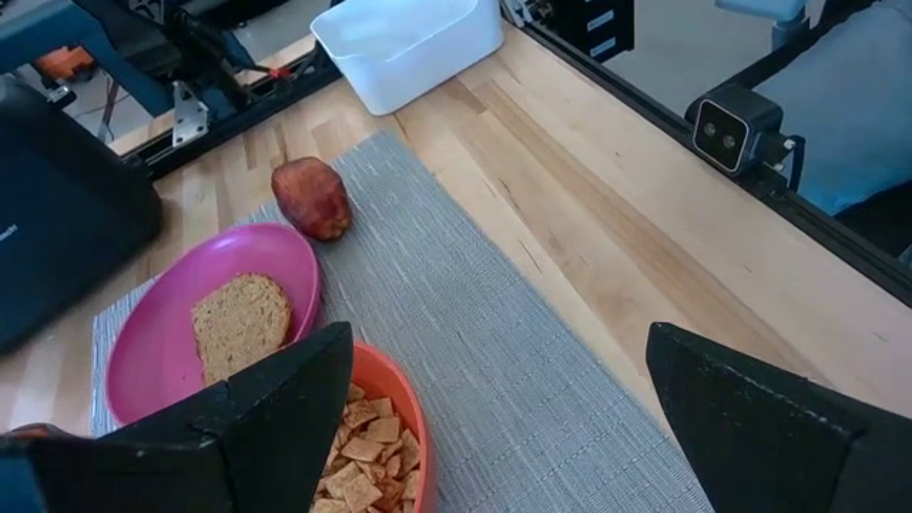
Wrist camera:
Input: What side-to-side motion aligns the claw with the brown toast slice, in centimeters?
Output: left by 18.7 centimetres
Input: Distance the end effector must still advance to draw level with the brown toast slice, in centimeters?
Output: 23.8 centimetres
